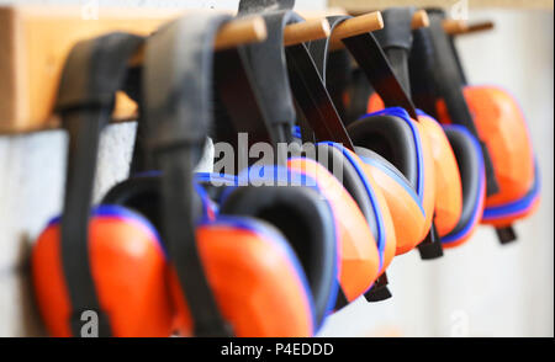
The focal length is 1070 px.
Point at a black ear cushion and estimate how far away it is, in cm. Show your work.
Location: (296, 229)
Edge pixels: (253, 186), (334, 297)
Size in the image = √((334 - 253)² + (297 - 186)²) = 137 px
True size ≈ 8.4 cm
Distance = focal length × true size / size in the image = 1070 × 8.4 / 137 = 65.6 cm
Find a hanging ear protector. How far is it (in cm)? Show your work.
Location: (230, 232)
Edge pixels: (158, 32), (284, 335)
Size in the image = √((284 - 158)² + (335 - 32)²) = 328 px
True size ≈ 18.7 cm
Distance = focal length × true size / size in the image = 1070 × 18.7 / 328 = 61.0 cm
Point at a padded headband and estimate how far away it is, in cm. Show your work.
Location: (181, 145)
Edge pixels: (176, 20), (196, 335)
Size in the image = √((196 - 176)² + (335 - 20)²) = 316 px
True size ≈ 18.0 cm
Distance = focal length × true size / size in the image = 1070 × 18.0 / 316 = 60.9 cm
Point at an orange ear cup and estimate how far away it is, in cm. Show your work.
Location: (347, 230)
Edge pixels: (310, 159), (369, 287)
Size in the image = √((369 - 310)² + (287 - 159)²) = 141 px
True size ≈ 9.4 cm
Distance = focal length × true size / size in the image = 1070 × 9.4 / 141 = 71.3 cm
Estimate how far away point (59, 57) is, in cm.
68.2
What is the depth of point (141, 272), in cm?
60.9
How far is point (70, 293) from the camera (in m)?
0.62
